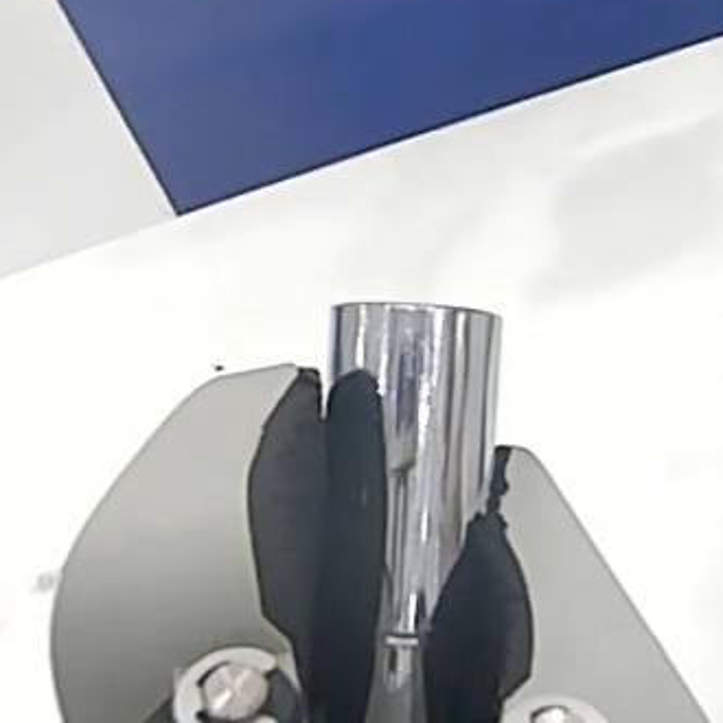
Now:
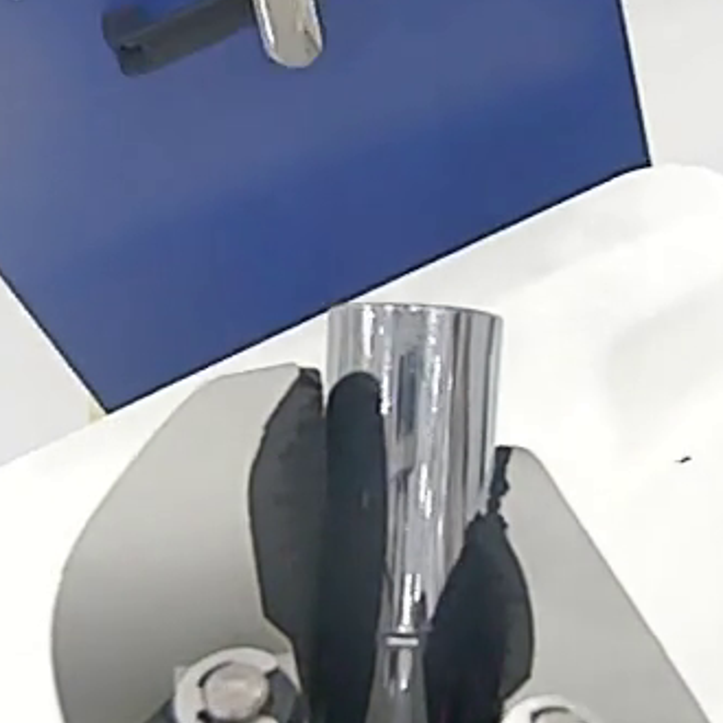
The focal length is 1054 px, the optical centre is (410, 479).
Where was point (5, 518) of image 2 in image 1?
[73, 303]
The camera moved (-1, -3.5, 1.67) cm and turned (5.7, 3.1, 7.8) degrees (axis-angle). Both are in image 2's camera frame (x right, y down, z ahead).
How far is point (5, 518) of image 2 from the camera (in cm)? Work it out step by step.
In image 1: (73, 303)
Lens distortion: small
Corrected for the turn = (73, 303) rotated by (-5.7, -3.1, -7.8) degrees = (-1, 458)
Disparity in y = 458 - 518 = -60 px
Pixels from centre = 458 - 479 = -21 px
Depth = (focal length * move down - pixels from centre * move ahead) / disparity = (1054 * (-3.5) - (-21) * 1.67) / (-60) = (-3689 - (-35.07)) / (-60) = -3653.93 / (-60) = 60.9 cm
